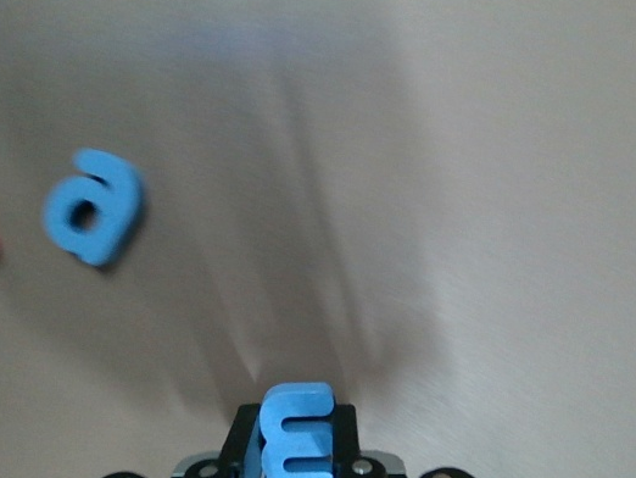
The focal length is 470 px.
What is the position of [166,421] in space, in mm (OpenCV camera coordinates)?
(-52, 63, 160)

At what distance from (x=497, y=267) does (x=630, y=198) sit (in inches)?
1.93

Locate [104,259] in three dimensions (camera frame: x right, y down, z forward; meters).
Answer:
(-0.068, 0.006, 0.151)

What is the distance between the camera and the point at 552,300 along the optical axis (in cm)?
15.5

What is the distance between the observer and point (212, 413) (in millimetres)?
160

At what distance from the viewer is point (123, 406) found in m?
0.160

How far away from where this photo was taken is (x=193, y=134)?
15.4cm

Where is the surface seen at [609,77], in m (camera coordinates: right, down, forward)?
(0.094, -0.052, 0.150)

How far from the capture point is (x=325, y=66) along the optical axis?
0.152 m

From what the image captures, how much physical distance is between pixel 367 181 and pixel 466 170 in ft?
0.106

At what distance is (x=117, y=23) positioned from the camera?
0.152 m

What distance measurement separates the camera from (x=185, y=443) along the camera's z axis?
0.527 ft

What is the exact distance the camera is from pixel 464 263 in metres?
0.155

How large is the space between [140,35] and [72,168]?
0.048 m

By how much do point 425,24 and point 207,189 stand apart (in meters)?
0.087

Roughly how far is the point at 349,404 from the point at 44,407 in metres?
0.105

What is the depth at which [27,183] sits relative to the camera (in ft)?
0.511

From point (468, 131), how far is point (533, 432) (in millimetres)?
105
